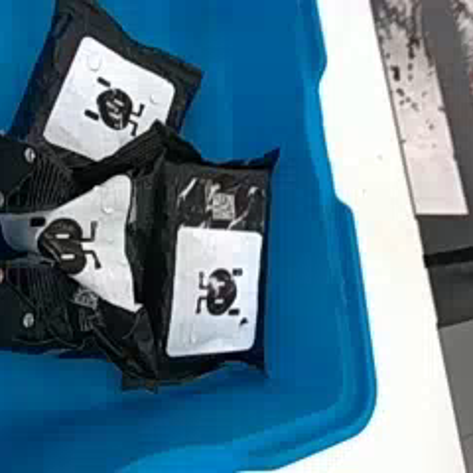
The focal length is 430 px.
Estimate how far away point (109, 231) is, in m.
0.188
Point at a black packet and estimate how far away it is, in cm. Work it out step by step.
Location: (87, 109)
Endpoints: (35, 65), (181, 119)
Apparent span = √((181 − 35)² + (119 − 65)²) = 156 px
Physical span ≈ 7.8 cm
Distance from the camera = focal length × physical span ÷ apparent span = 430 × 7.8 ÷ 156 = 21.5 cm
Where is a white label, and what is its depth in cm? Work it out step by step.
Location: (115, 97)
Endpoints: (63, 86), (149, 126)
Apparent span = √((149 − 63)² + (126 − 86)²) = 95 px
Physical span ≈ 4.7 cm
Distance from the camera = focal length × physical span ÷ apparent span = 430 × 4.7 ÷ 95 = 21.3 cm
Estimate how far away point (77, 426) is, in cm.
20.2
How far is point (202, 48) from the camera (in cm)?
29.8
